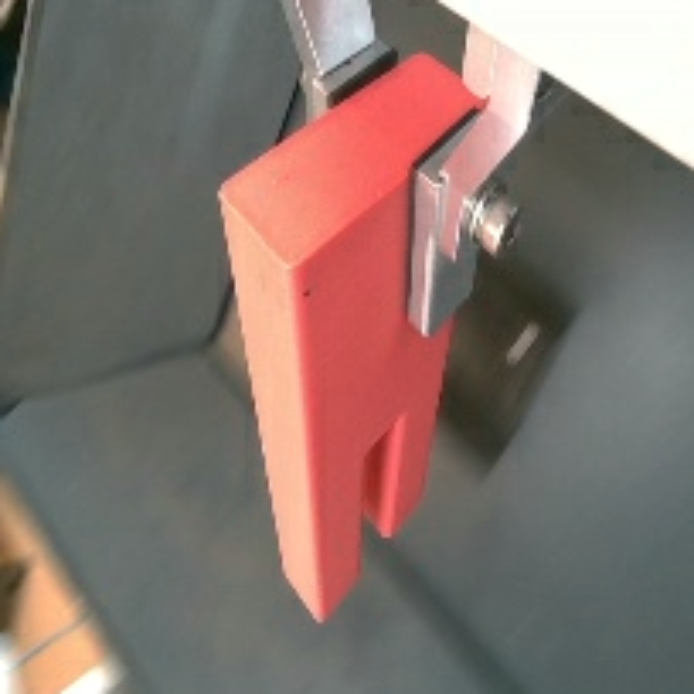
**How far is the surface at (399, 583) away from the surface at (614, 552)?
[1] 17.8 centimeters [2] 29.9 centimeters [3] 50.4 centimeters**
[1] 17.8 centimeters

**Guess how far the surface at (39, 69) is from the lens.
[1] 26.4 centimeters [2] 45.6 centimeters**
[2] 45.6 centimeters

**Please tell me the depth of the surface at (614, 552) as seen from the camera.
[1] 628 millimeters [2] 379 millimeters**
[2] 379 millimeters

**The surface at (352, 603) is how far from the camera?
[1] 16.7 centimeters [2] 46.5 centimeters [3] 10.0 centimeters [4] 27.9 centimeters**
[2] 46.5 centimeters

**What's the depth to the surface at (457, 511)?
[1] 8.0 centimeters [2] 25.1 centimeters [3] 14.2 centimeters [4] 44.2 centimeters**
[4] 44.2 centimeters

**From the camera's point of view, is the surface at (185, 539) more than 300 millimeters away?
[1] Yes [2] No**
[1] Yes

